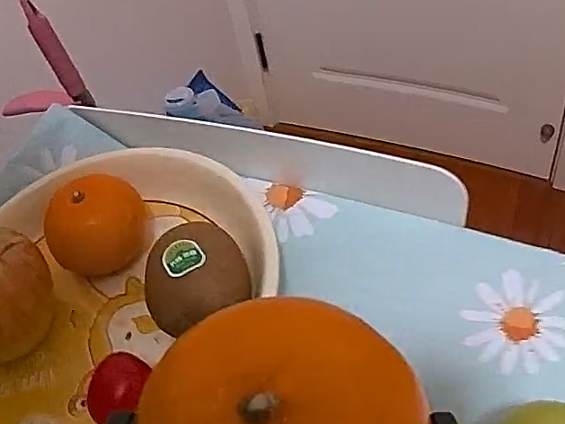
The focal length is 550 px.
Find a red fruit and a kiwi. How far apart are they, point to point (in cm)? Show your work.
Red fruit: at (119, 379), depth ~ 23.0 cm
Kiwi: at (198, 274), depth ~ 24.0 cm
Offset in the image plane ~ 5.7 cm
Depth offset = 24.0 - 23.0 = 1.0 cm
Total distance = sqrt(offset in the image plane**2 + depth offset**2) = sqrt(5.7**2 + 1.0**2) = 5.8 cm
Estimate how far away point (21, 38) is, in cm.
76.0
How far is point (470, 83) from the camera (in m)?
1.135
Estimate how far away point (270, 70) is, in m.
1.365
